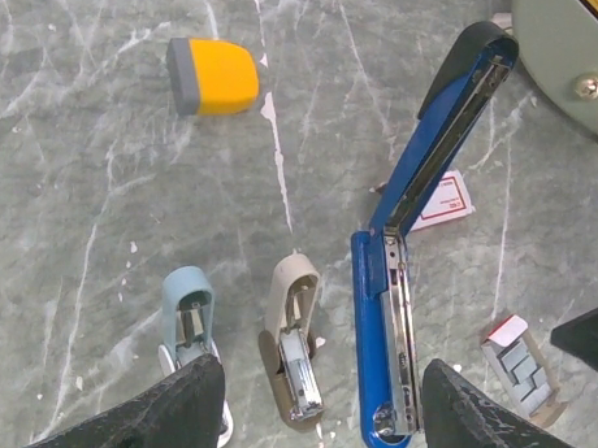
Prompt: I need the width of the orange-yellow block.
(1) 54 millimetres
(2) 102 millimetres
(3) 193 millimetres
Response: 1

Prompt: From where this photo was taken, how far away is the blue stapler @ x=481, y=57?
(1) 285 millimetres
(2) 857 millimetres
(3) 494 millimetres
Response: 1

